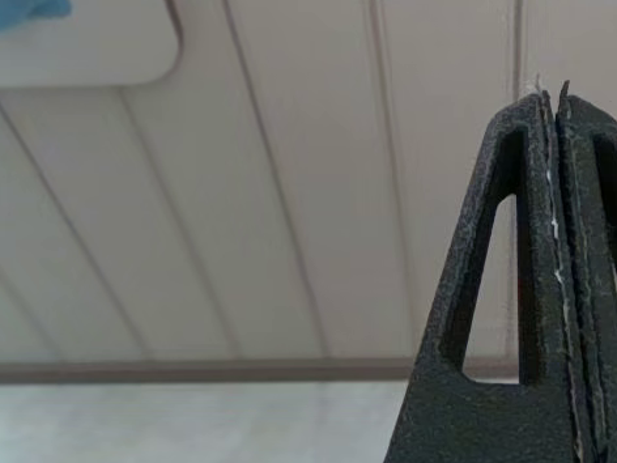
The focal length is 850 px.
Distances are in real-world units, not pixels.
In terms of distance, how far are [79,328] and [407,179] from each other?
50.4cm

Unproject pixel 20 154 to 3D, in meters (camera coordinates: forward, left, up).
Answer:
(0.894, 0.271, 0.077)

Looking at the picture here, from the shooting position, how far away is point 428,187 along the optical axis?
86.1cm

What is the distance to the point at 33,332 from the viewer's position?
1.17m

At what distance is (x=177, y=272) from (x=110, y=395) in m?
0.28

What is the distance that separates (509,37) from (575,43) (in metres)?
0.06

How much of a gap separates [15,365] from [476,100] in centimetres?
77.2

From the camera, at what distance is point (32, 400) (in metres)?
1.24

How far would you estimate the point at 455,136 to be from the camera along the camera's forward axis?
2.625ft

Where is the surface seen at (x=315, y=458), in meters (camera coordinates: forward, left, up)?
(1.118, -0.015, -0.281)

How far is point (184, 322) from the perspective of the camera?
1115mm

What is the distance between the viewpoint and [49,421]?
4.005 ft

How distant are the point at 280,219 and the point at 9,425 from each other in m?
0.53

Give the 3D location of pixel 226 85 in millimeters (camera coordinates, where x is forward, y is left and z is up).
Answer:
(784, 69, 131)

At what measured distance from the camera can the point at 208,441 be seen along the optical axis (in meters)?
1.16

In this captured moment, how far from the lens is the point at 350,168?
0.85 meters

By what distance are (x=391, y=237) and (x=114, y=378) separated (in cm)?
49.0

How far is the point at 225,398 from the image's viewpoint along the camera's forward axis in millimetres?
1184
